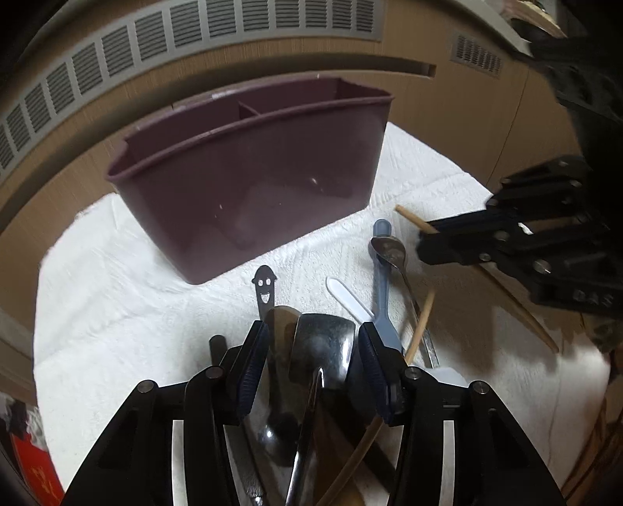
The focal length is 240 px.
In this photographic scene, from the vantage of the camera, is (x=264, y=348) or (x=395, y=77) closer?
(x=264, y=348)

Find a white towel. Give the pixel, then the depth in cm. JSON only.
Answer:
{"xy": [117, 311], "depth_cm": 14.4}

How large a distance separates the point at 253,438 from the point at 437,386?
10.1 centimetres

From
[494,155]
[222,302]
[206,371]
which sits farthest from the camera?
[494,155]

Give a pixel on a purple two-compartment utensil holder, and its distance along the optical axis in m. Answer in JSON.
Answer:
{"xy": [249, 171], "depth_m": 0.118}

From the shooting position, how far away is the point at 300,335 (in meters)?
0.120

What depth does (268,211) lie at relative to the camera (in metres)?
0.148

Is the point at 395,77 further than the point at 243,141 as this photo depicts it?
Yes

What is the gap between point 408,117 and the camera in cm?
35.3

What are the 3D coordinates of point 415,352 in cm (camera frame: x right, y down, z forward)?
(6.2, 5.4, 12.9)

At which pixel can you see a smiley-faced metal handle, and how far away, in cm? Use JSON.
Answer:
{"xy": [265, 284], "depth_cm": 16.2}

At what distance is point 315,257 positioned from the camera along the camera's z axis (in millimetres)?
175

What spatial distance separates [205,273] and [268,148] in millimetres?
96

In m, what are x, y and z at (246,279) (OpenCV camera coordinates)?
(-0.046, 0.011, 0.164)

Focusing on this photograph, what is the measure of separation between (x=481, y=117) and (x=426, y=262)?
0.642 meters

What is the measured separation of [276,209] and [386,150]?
7.77 inches

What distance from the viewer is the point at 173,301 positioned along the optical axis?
153 mm

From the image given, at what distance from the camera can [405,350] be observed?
0.439 feet

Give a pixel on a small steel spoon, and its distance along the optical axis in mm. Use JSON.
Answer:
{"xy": [389, 251], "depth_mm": 171}

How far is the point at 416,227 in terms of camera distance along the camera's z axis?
0.629 ft

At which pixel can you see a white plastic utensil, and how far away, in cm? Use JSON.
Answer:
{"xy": [347, 298], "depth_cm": 15.6}

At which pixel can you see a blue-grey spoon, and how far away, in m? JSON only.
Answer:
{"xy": [382, 273], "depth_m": 0.164}

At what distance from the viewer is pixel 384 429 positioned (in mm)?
107
